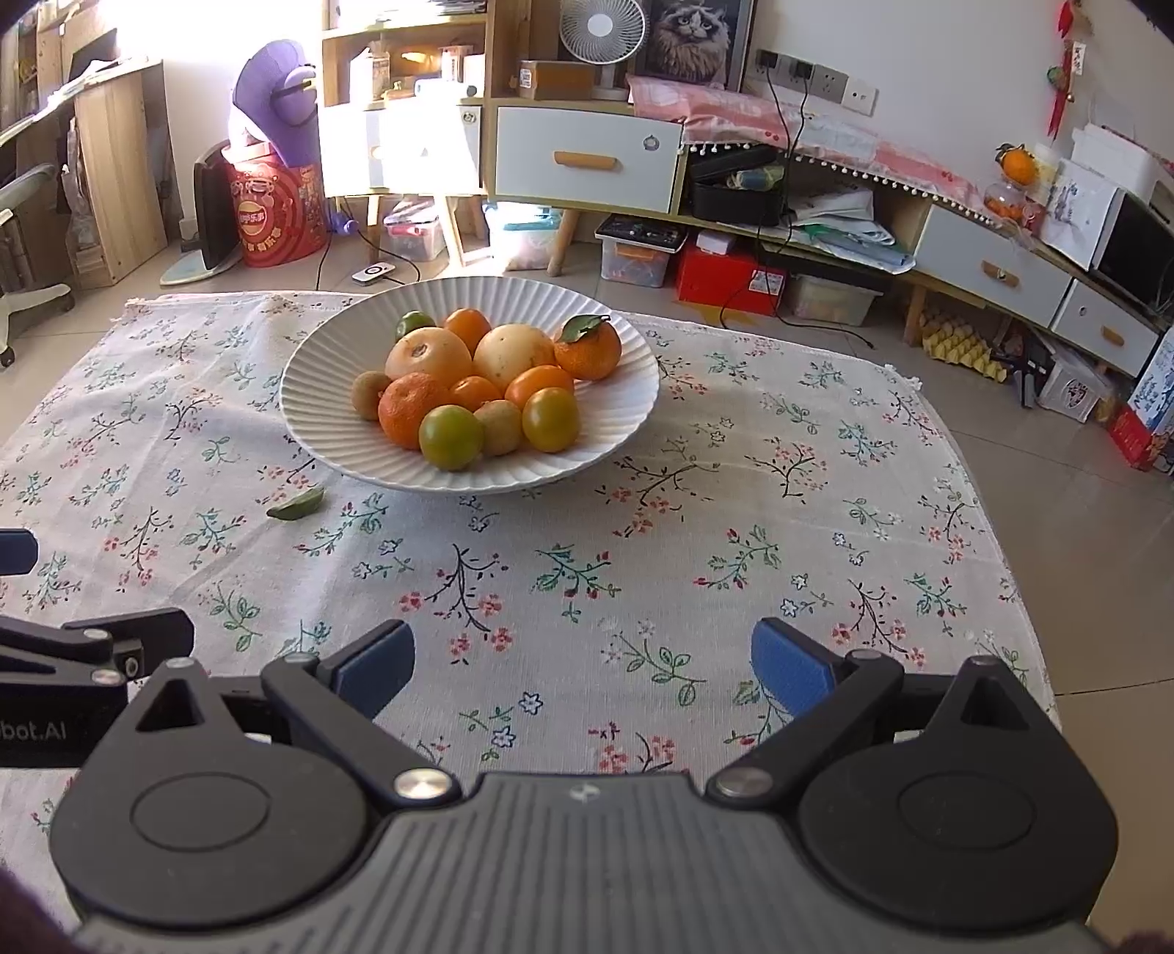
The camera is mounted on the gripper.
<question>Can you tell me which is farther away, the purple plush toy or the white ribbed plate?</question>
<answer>the purple plush toy</answer>
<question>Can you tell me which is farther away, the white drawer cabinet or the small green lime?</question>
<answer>the white drawer cabinet</answer>
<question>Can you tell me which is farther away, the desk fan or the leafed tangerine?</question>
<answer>the desk fan</answer>
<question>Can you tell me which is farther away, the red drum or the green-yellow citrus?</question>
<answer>the red drum</answer>
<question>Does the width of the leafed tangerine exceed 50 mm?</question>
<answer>nope</answer>
